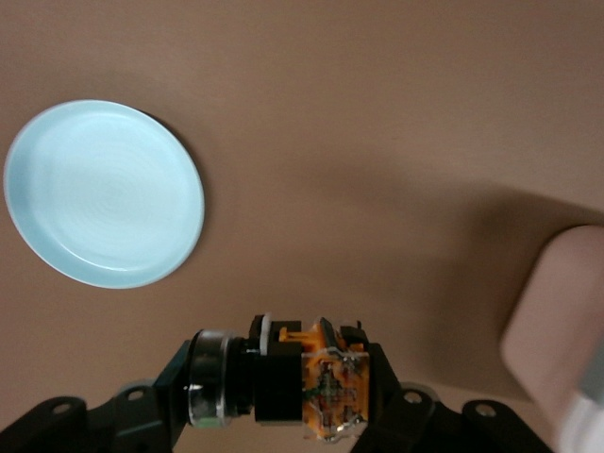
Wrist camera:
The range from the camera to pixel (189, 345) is 145 mm.
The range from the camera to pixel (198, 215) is 368 mm.
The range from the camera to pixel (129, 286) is 384 mm.
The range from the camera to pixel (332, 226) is 396 mm.
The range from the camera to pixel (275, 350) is 128 mm.
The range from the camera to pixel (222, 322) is 420 mm.
